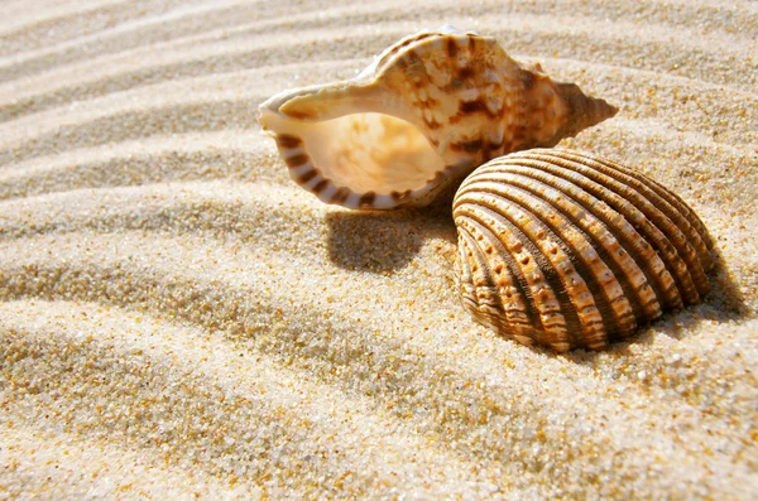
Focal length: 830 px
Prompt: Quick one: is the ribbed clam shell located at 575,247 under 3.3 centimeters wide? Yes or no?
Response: No

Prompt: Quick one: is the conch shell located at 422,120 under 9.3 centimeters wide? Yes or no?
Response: Yes

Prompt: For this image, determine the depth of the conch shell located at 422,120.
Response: ~19.3 centimeters

